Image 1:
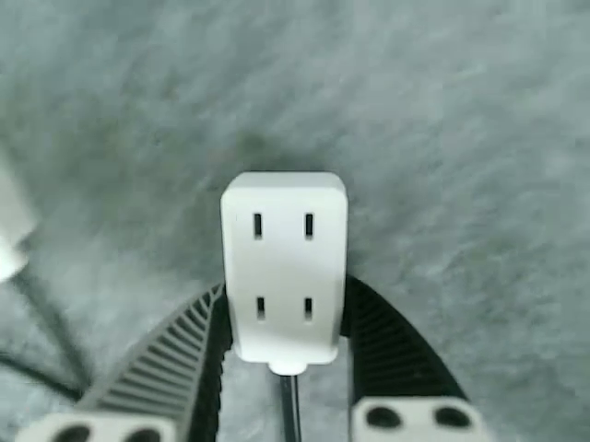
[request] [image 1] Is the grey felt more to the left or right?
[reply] right
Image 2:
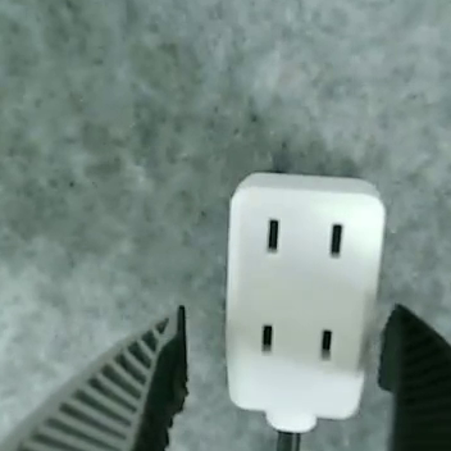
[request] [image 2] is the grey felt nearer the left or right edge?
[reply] left
